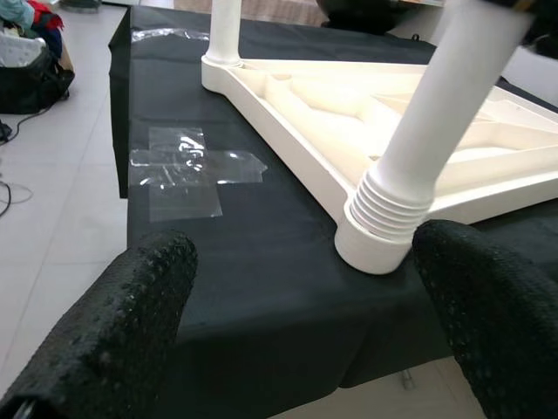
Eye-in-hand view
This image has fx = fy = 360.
### For point x=183, y=150 and point x=495, y=397, which is farther from the camera?
Point x=183, y=150

### Is it more than 50 centimetres from the camera to point x=235, y=190?
No

### In terms of depth, which comes first from the camera: point x=399, y=188 or point x=490, y=189?
Point x=399, y=188

### What's the spatial distance between point x=235, y=190 and point x=287, y=232 (cm)?
6.5 centimetres

### How far from the camera would you say point x=287, y=271 is (cm)?
24.4 centimetres

